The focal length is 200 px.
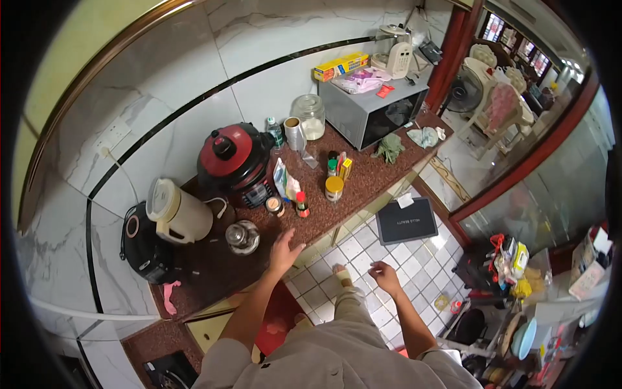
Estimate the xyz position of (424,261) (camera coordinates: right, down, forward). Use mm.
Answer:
(870, 538, 1374)

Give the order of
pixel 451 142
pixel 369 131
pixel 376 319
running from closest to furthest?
1. pixel 369 131
2. pixel 376 319
3. pixel 451 142

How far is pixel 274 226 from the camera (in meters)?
0.789

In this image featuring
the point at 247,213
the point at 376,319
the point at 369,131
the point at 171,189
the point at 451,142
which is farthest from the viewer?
the point at 451,142

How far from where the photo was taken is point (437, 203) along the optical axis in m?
1.547

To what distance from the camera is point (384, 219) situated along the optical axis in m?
1.527

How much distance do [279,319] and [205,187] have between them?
994 millimetres

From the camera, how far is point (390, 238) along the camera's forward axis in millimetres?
1473

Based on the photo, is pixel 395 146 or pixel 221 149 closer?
pixel 221 149

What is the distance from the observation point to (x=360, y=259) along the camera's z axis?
4.682ft

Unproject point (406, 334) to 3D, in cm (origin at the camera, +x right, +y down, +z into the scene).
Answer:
(24.3, 37.6, 40.0)

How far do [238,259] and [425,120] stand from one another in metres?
1.420

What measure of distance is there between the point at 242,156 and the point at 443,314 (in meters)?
1.747

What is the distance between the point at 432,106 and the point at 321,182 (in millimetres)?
879

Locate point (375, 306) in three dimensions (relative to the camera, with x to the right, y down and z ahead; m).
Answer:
(0.440, 0.826, 1.263)

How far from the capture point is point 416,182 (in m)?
1.606

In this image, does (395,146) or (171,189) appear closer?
(171,189)

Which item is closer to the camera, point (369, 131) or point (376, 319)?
point (369, 131)

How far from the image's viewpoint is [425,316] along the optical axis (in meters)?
1.163

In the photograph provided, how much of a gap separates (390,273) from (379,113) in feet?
2.624

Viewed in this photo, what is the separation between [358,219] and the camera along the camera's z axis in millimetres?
1495

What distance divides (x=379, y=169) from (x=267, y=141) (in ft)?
1.650

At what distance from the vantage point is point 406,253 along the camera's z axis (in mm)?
1396
